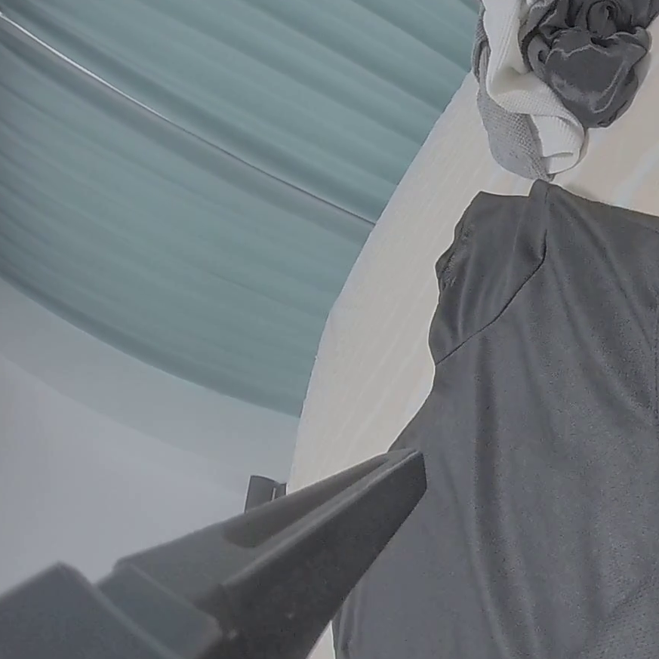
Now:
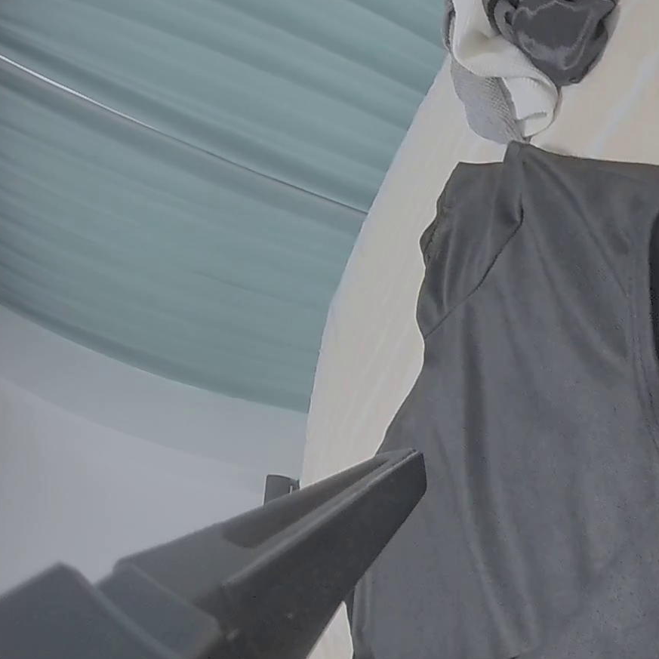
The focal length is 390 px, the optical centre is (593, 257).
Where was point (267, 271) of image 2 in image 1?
[269, 271]
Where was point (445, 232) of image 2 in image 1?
[462, 260]
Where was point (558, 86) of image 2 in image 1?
[586, 127]
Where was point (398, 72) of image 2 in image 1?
[416, 87]
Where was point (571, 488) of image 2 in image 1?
[586, 527]
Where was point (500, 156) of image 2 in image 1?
[523, 191]
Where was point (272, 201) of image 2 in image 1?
[280, 203]
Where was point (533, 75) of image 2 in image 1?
[562, 115]
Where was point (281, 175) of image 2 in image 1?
[292, 178]
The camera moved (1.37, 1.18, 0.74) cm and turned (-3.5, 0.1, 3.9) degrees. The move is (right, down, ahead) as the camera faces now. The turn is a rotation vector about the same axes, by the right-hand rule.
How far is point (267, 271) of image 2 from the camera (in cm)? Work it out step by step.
In image 1: (269, 271)
Lens distortion: too large to triangulate
Depth: about 154.4 cm
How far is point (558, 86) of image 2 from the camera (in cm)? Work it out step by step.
In image 1: (586, 127)
Lens distortion: too large to triangulate
Depth: about 29.3 cm
